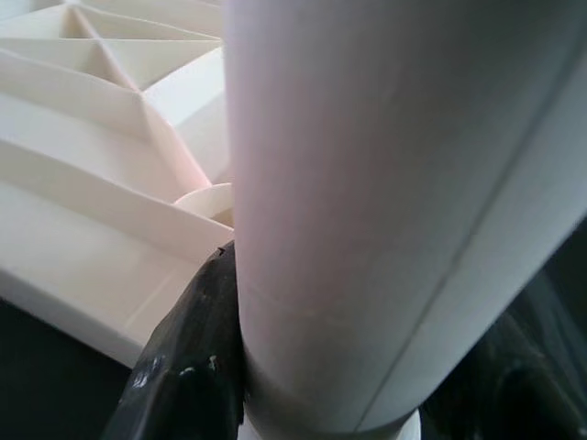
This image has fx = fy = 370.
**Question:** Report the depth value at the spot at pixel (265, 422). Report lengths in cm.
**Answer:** around 6.8 cm

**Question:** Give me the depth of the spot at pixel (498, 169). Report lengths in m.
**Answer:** around 0.046 m

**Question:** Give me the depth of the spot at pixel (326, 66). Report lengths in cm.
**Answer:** around 4.4 cm

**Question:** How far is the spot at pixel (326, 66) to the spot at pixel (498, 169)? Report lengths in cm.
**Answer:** around 2.5 cm

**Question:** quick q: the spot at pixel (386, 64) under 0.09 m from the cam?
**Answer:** yes

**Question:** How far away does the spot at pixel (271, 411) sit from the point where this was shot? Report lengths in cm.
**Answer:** around 6.5 cm

